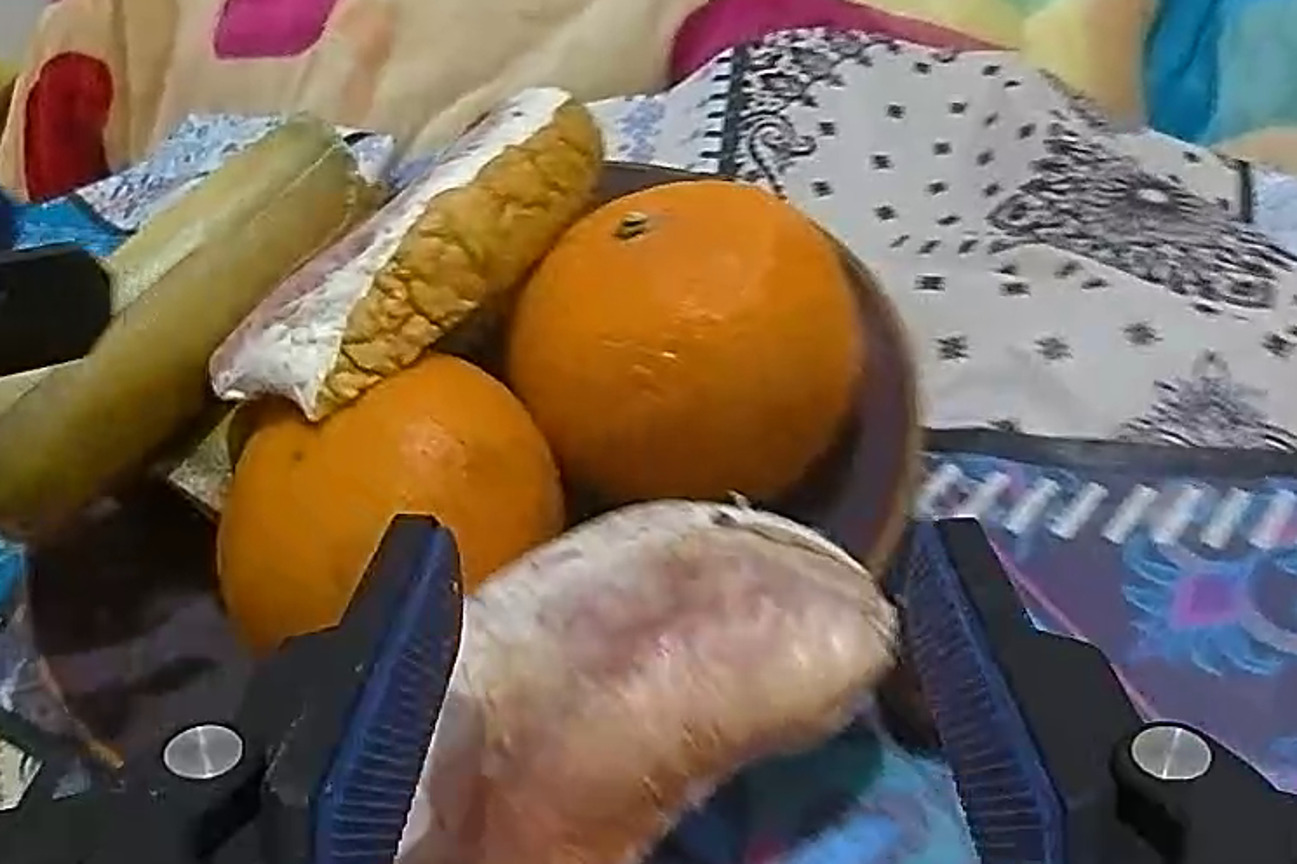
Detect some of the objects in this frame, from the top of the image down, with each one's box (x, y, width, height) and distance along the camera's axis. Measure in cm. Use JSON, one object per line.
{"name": "brown round plate", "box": [30, 164, 891, 585], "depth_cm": 19.6}
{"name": "orange fruit", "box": [505, 181, 359, 322], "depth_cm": 17.7}
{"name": "orange fruit", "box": [218, 355, 346, 295], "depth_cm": 15.7}

